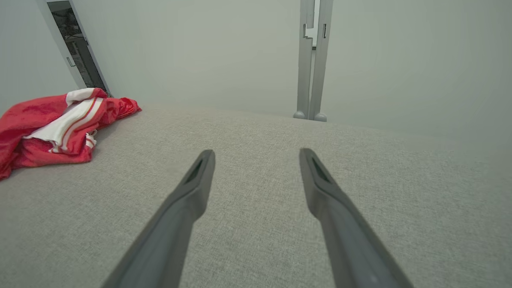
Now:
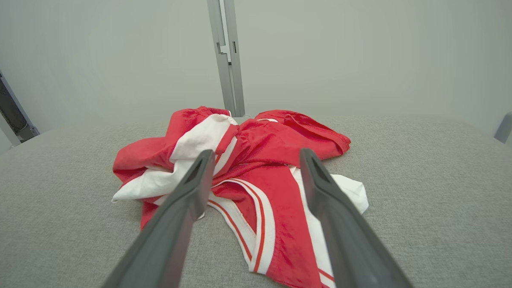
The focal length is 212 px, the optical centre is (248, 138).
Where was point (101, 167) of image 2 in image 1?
[162, 167]
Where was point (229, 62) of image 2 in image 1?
[313, 47]
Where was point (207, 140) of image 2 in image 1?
hidden
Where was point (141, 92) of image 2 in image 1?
[210, 74]
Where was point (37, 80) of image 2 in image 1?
[117, 51]
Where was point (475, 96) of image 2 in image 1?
out of view
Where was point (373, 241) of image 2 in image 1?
on the gripper
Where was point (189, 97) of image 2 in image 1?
[259, 84]
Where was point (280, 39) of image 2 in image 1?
[389, 23]
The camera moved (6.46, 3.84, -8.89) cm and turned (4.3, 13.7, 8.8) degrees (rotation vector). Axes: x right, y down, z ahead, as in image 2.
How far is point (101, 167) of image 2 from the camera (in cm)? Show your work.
In image 1: (162, 167)
Lens distortion: small
Without the rotation = (162, 167) rotated by (-4.3, -13.7, -8.8) degrees = (101, 208)
Parallax in y = 208 - 167 = 41 px
Pixels from centre = 208 - 138 = 70 px
Depth = (focal length * move down - pixels from centre * move ahead) / parallax = (212 * 3.84 - 70 * (-8.89)) / 41 = (814.08 - (-622.3)) / 41 = 1436.38 / 41 = 35.0 cm
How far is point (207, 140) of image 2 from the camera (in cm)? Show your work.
In image 1: hidden, so can't triangulate
Depth by eye ≈ 21.8 cm
